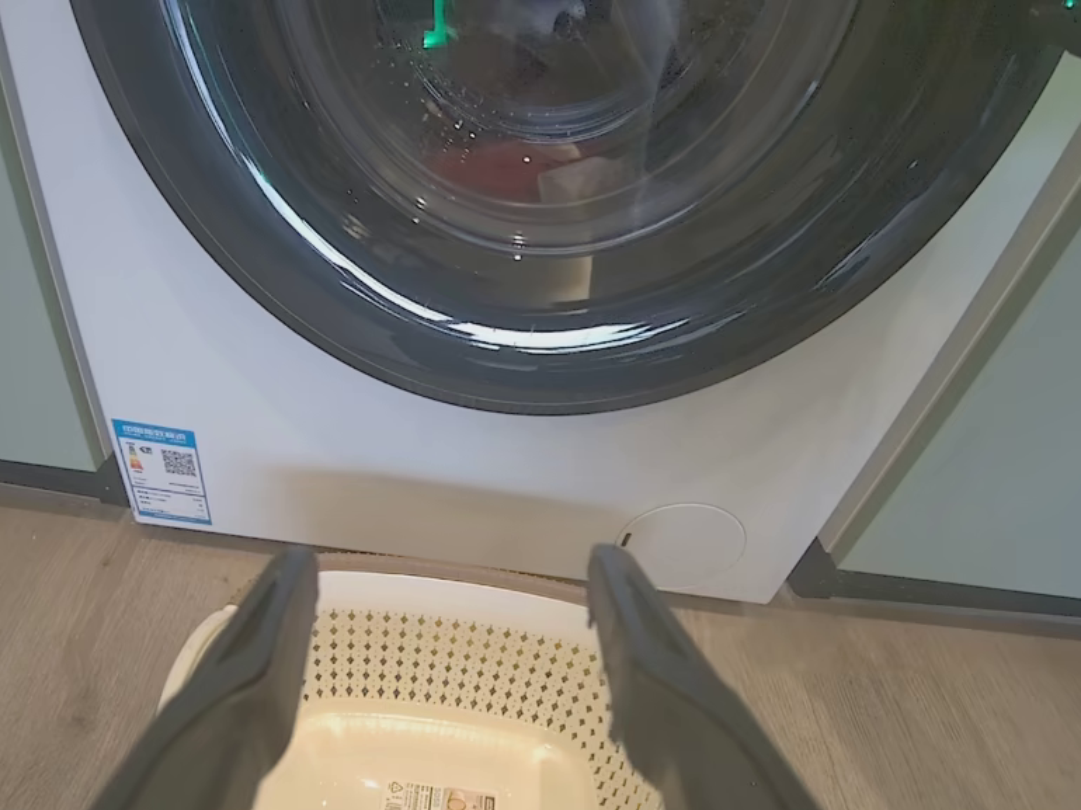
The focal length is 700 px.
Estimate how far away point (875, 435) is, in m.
0.529
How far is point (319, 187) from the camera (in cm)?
42.0
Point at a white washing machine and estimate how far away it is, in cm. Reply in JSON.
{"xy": [524, 264], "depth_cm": 43.9}
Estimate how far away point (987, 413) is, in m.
0.513
